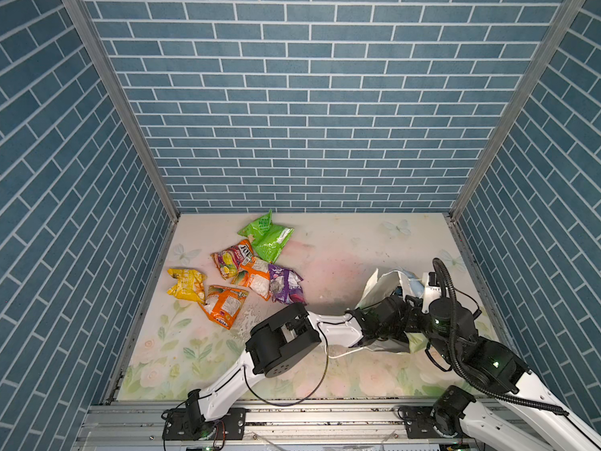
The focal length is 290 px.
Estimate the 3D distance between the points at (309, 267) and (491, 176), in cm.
73.4
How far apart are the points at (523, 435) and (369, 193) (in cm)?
87.4
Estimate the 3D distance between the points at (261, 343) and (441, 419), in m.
0.447
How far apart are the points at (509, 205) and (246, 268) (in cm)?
88.9
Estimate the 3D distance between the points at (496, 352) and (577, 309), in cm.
38.5
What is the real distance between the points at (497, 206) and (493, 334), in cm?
42.6
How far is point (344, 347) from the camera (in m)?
0.889
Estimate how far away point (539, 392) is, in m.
0.473
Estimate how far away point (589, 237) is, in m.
0.685
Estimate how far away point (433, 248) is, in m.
1.144
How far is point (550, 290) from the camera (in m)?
0.792
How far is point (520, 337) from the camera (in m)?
0.907
